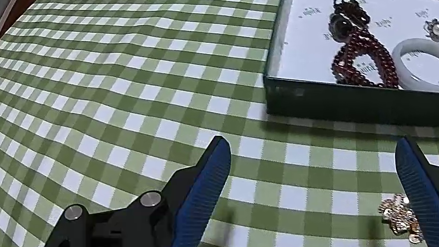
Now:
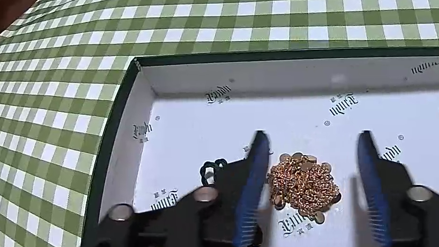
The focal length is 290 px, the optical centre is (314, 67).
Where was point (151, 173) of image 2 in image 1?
[302, 3]
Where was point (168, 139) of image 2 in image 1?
out of view
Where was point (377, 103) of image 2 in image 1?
out of view
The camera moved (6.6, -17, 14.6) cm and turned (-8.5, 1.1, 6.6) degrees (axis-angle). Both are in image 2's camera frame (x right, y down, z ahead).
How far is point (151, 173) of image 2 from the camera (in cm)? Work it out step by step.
Same point in image 1: (302, 3)
Lens distortion: too large to triangulate
Depth ≈ 14.1 cm
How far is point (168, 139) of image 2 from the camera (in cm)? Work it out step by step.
Same point in image 1: out of view, so can't triangulate
Depth ≈ 15.5 cm
